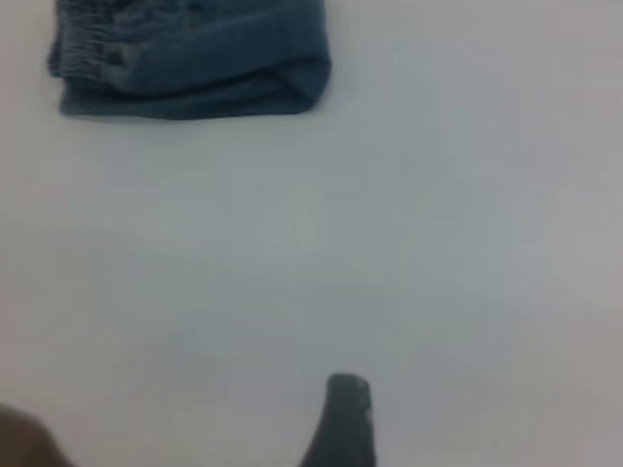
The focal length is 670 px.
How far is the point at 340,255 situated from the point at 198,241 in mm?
114

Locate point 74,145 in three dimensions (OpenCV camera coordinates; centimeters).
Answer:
(-21.0, -7.8, 59.8)

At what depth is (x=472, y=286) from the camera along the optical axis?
508mm

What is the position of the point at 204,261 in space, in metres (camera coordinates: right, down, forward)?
(-0.084, 0.022, 0.525)

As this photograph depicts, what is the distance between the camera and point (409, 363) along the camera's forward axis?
1.557 feet

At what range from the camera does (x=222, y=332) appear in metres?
0.492

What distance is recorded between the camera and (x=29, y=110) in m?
0.628

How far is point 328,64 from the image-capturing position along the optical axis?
62.0 cm

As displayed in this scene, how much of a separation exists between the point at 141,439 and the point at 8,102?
14.31 inches

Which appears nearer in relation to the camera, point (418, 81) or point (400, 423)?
point (400, 423)

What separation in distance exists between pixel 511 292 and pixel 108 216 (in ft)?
1.062

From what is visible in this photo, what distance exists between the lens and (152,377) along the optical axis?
47.4 cm

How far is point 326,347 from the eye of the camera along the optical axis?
48.3cm

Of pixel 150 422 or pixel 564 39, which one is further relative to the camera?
pixel 564 39

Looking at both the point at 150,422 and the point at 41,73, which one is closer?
the point at 150,422

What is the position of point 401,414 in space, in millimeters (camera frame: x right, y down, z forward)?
(60, 121, 454)

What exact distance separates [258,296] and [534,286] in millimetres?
205

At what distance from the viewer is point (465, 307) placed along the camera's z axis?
1.634 ft

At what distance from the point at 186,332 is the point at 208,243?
0.078 m

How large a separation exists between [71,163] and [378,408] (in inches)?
13.24

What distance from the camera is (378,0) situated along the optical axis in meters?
0.715
